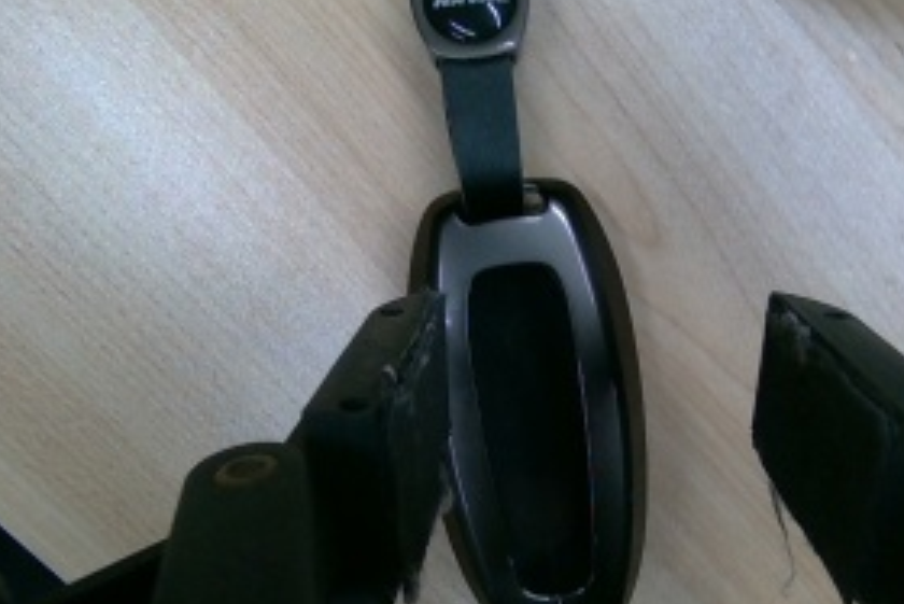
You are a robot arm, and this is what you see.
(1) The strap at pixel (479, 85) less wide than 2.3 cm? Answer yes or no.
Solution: yes
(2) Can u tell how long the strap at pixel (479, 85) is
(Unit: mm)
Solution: Roughly 26 mm.
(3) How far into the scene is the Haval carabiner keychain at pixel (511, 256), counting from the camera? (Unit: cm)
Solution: 12.1 cm, roughly.
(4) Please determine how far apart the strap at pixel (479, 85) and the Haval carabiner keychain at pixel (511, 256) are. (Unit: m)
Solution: 0.029 m or so.
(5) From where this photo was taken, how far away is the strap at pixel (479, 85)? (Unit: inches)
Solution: It's roughly 4.6 in from the lens.
